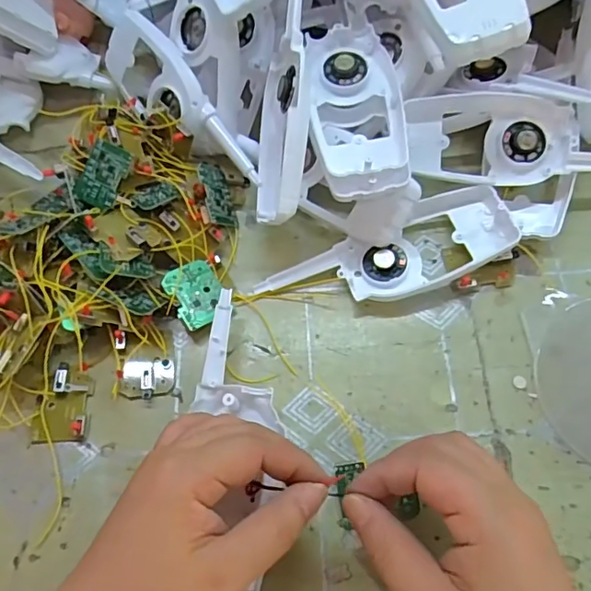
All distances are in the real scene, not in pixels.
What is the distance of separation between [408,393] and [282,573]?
12.1 centimetres

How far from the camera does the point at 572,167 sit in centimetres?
34.6

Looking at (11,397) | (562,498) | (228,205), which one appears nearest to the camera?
(562,498)

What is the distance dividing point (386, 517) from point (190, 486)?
0.085 meters

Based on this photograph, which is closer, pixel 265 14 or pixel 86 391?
pixel 86 391

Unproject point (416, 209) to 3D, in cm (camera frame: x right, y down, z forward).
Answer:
(8.1, -5.8, 35.4)

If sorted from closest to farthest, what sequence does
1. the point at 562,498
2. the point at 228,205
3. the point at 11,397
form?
1. the point at 562,498
2. the point at 11,397
3. the point at 228,205

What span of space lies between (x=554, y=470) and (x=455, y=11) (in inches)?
10.33

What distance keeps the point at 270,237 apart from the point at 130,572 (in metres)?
0.226

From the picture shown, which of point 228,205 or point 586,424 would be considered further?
point 228,205

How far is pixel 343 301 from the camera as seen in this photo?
1.125ft

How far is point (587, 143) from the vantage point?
365 millimetres

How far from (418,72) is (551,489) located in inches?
10.72

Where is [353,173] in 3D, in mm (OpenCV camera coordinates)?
(34, -71, 306)

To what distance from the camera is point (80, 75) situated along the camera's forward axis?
402mm

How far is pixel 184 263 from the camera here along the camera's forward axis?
0.345 metres

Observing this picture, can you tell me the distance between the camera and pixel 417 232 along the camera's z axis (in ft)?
1.197

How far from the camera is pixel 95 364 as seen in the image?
33.2 centimetres

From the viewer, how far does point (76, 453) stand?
0.309 m

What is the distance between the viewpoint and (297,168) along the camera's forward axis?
307 mm

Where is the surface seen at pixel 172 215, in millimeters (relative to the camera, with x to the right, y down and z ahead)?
(-81, -53, 348)

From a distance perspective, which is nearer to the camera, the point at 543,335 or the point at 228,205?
the point at 543,335

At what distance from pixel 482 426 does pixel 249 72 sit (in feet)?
0.957
